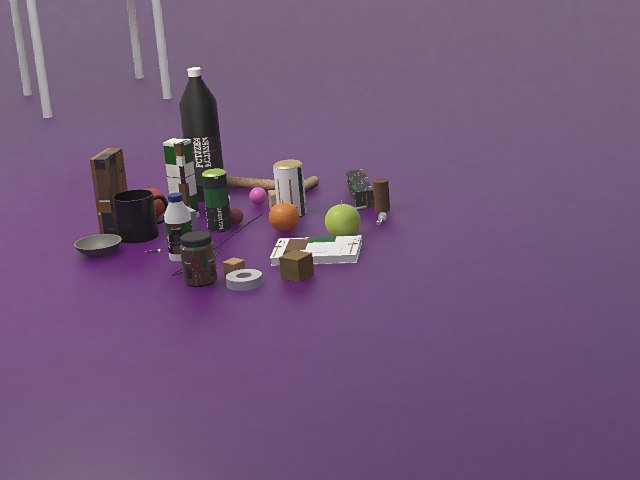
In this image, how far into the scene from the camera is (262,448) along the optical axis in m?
2.132

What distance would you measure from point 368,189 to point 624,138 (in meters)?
0.777

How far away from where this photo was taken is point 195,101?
130.12 inches

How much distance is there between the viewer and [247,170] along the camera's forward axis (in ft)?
11.842

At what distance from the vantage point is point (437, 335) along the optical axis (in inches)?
98.00

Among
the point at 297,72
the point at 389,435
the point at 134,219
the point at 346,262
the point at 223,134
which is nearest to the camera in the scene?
the point at 389,435

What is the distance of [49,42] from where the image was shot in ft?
18.501

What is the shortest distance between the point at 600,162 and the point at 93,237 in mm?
1221

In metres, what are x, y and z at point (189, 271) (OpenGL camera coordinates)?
(-0.257, -0.062, -2.810)

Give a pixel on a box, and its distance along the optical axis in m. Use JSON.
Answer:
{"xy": [108, 185], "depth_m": 3.147}

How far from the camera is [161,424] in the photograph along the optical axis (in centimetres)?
223.9

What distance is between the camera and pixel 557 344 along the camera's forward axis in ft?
7.905

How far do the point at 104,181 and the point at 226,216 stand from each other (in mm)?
280

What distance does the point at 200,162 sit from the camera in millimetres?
3346

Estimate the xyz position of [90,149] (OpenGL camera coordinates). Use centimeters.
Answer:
(-63.5, 25.0, -394.7)

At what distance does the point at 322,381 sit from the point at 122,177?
104.9 centimetres

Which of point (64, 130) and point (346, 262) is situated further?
point (64, 130)

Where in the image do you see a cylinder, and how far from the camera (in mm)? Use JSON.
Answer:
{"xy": [381, 195], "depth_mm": 3173}

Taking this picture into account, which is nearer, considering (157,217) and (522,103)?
(157,217)
